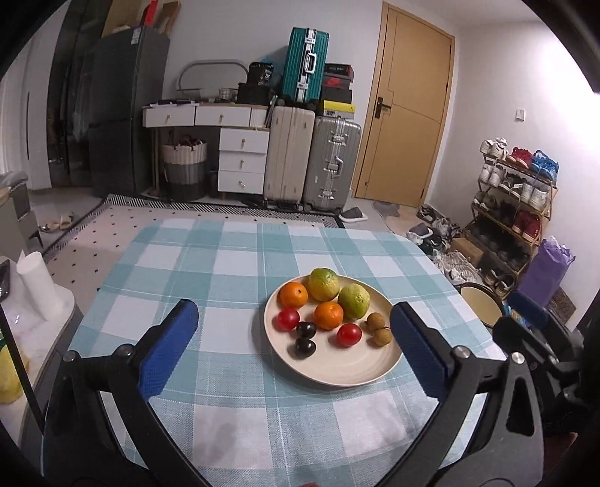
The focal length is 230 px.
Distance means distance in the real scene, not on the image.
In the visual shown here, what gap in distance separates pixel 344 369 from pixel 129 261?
0.472 m

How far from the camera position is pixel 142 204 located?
181.5 cm

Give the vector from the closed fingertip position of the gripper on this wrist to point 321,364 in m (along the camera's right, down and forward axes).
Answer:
(0.039, 0.152, 0.162)

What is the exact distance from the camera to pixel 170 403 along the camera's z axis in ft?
0.653

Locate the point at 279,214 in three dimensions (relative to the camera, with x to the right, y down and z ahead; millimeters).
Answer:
(-130, -183, 2030)

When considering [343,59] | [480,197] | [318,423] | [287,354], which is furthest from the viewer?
[343,59]

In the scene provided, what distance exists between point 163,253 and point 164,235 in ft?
0.278

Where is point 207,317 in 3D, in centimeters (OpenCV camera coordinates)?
(-14.3, 13.6, 34.0)

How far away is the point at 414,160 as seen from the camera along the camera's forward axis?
2.523m

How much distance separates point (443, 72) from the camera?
1.931m

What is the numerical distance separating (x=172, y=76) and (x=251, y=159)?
1372 mm

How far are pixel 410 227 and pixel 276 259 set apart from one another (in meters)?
2.085

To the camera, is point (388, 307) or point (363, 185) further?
point (363, 185)

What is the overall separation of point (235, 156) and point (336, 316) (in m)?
1.835

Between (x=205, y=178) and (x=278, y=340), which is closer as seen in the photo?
(x=278, y=340)

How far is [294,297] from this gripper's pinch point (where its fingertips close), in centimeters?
24.6

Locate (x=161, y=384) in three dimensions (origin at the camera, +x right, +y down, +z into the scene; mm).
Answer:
(-53, 59, 66)

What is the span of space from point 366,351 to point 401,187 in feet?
9.175

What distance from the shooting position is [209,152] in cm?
197.5

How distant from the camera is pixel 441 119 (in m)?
2.249

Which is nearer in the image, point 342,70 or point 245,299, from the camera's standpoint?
point 245,299

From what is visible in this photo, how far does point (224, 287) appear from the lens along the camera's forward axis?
0.410 metres

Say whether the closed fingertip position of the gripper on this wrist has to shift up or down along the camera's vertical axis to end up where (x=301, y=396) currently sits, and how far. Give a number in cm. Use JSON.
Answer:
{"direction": "down", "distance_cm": 17.8}

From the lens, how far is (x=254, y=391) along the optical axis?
0.808ft

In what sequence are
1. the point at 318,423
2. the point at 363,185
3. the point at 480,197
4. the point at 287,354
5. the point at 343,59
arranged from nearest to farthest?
the point at 318,423, the point at 287,354, the point at 480,197, the point at 343,59, the point at 363,185

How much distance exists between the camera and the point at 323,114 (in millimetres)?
1815

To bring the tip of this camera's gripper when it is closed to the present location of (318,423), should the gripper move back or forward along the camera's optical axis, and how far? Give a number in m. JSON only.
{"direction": "forward", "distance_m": 0.084}
